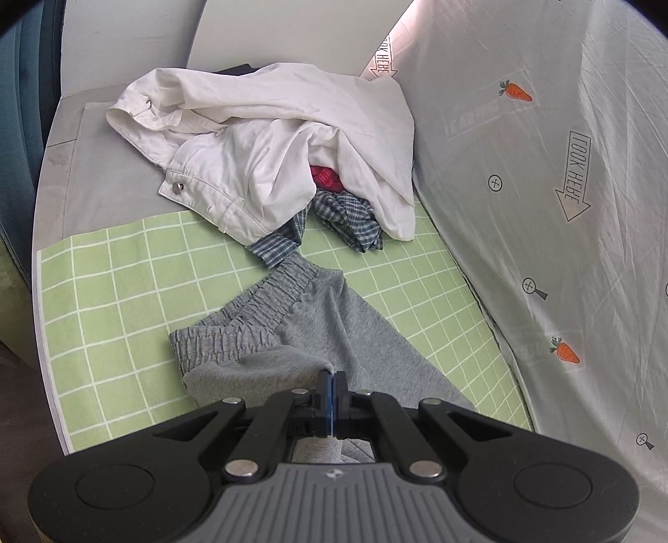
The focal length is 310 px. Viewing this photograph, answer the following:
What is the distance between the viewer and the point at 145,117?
0.324m

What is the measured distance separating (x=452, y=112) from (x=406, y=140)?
0.121 meters

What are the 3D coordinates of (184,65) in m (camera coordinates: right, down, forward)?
(-0.276, -0.443, 0.399)

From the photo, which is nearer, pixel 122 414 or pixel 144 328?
pixel 122 414

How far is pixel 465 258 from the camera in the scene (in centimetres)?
56.4

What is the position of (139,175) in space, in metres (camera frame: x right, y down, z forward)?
(-0.257, -0.173, 0.330)

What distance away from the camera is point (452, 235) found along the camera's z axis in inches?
22.54

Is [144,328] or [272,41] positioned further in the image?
[272,41]

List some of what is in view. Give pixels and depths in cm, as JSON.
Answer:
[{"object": "elastic waistband", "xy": [251, 318], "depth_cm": 32.4}, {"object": "green checked mat", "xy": [125, 318], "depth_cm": 27.0}]

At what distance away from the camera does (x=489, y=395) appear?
0.483 metres

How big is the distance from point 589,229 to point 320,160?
43.3 centimetres

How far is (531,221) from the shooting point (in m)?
0.439

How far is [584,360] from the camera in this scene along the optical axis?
427 mm

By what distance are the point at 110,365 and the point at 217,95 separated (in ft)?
1.238

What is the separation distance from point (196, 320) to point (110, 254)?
0.429ft

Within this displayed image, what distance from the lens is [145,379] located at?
260 mm

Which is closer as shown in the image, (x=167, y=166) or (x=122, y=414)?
(x=122, y=414)

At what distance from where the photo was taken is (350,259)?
0.439 meters
